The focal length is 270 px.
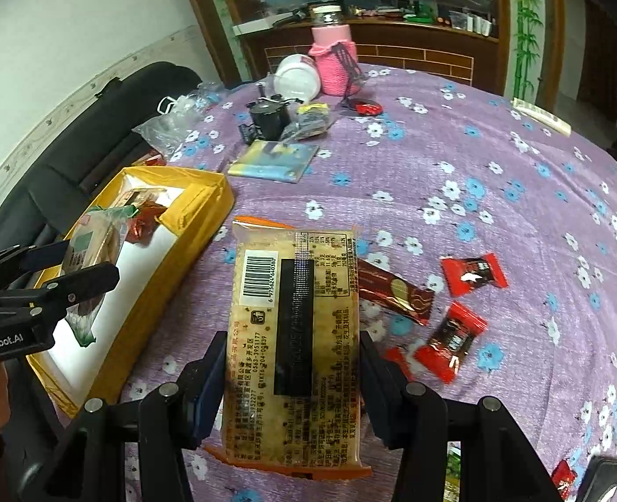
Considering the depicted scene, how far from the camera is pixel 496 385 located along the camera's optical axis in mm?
157

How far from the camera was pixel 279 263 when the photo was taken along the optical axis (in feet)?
0.392

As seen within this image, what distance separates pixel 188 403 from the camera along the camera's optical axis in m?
0.066

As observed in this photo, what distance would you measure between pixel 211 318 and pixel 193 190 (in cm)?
15.8

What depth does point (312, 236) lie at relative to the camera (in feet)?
0.416

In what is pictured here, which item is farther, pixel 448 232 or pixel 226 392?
pixel 448 232

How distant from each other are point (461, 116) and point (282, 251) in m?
0.432

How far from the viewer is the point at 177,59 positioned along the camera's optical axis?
1.178 m

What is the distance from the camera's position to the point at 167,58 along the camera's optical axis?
1.121 metres

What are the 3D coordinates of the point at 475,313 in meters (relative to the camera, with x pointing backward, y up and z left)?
(-0.196, -0.051, -0.144)

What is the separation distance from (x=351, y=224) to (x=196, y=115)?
1031mm

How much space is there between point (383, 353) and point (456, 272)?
0.095 metres

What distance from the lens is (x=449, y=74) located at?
0.813m

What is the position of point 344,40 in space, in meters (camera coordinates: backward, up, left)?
(-0.360, 0.364, -0.068)

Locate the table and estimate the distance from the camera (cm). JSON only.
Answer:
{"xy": [492, 179], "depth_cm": 28.3}

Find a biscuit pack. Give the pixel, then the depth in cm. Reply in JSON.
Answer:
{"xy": [293, 341], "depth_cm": 10.4}

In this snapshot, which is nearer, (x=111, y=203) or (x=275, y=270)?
(x=275, y=270)

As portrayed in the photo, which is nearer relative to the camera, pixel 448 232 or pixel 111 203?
pixel 448 232

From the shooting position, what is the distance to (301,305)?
11.1 cm
